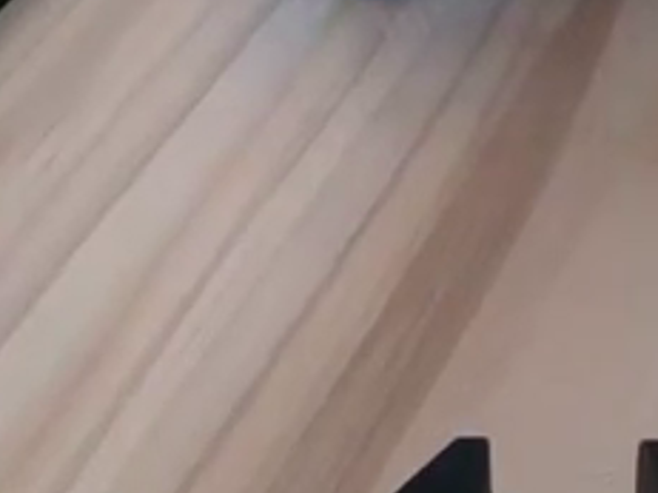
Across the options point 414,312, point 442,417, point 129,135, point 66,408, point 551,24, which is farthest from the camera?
point 129,135

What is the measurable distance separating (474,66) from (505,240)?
77mm

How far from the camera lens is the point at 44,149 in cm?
37.5

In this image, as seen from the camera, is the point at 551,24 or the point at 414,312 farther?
the point at 551,24

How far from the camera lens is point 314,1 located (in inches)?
14.79

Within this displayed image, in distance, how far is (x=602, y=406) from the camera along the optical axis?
236 millimetres

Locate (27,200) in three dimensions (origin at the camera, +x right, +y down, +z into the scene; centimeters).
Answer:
(-10.7, -1.6, 36.1)

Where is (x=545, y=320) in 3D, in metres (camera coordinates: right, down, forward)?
(0.062, 0.021, 0.258)

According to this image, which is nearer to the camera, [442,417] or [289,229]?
[442,417]

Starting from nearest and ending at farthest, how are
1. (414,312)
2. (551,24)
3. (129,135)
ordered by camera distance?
1. (414,312)
2. (551,24)
3. (129,135)

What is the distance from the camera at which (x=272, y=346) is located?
28.5 centimetres

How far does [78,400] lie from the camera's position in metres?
0.297

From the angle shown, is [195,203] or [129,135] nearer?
[195,203]

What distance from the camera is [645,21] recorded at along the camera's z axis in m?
0.312

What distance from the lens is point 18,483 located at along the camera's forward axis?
28.6 centimetres

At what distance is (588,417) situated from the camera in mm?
235

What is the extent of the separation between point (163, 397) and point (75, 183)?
106mm

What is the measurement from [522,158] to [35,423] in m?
0.173

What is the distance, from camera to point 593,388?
0.240 m

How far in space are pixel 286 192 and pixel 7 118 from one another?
137mm

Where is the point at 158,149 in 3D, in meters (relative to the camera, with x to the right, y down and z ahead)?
(-0.060, -0.034, 0.354)

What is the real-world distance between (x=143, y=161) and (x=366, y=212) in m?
0.094

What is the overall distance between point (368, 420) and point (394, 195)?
0.263 feet
